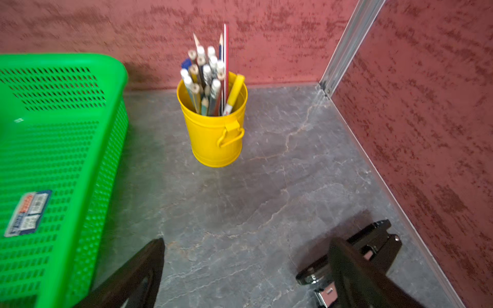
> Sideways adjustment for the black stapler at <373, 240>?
Relative to the jaws, the side-to-side position of the black stapler at <373, 240> is 172 millimeters right.
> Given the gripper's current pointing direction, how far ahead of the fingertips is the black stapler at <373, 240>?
Measured along the approach axis, the fingertips are short of the black stapler at <373, 240> by 95 millimeters.
